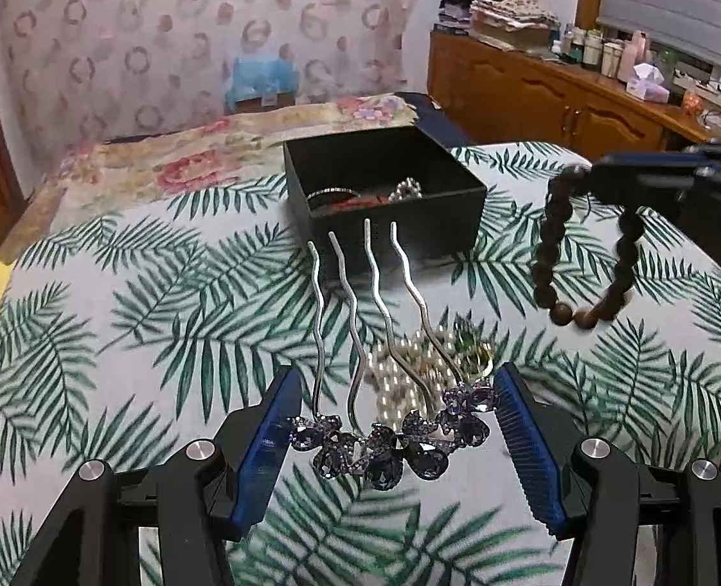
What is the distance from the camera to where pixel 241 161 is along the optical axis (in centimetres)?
107.6

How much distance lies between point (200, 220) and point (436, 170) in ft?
0.712

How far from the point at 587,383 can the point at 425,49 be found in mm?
2323

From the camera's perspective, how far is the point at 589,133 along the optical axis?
1188 millimetres

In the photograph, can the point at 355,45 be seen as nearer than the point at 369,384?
No

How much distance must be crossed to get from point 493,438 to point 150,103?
2.162m

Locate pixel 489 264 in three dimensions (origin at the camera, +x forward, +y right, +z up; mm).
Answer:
(293, 99, 22)

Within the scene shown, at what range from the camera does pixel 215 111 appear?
1852mm

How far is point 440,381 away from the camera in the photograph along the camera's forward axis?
0.697ft

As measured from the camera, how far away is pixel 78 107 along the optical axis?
1.504 meters

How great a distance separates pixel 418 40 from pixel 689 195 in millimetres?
2344

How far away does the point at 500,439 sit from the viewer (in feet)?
0.629

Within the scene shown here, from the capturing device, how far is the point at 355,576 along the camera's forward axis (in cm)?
14.4

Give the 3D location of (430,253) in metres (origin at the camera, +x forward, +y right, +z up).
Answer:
(0.290, 0.052, 0.030)

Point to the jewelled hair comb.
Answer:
(393, 439)

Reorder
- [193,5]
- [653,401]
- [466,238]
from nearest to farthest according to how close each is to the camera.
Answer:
1. [653,401]
2. [466,238]
3. [193,5]

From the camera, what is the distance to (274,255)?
0.302m

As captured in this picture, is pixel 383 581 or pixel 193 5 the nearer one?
pixel 383 581

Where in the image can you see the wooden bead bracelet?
(586, 253)
